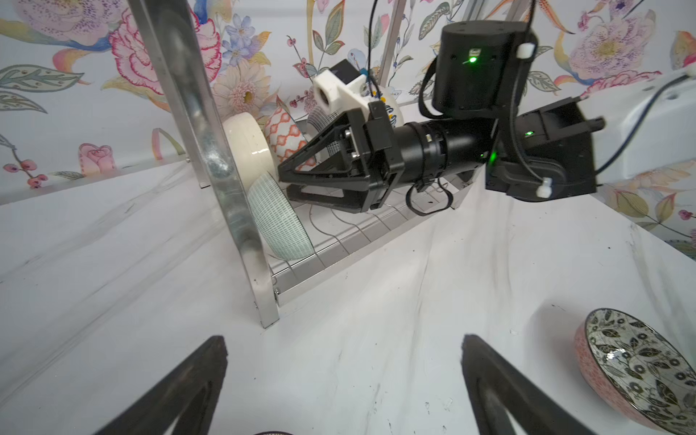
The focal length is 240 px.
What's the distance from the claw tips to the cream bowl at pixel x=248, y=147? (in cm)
28.1

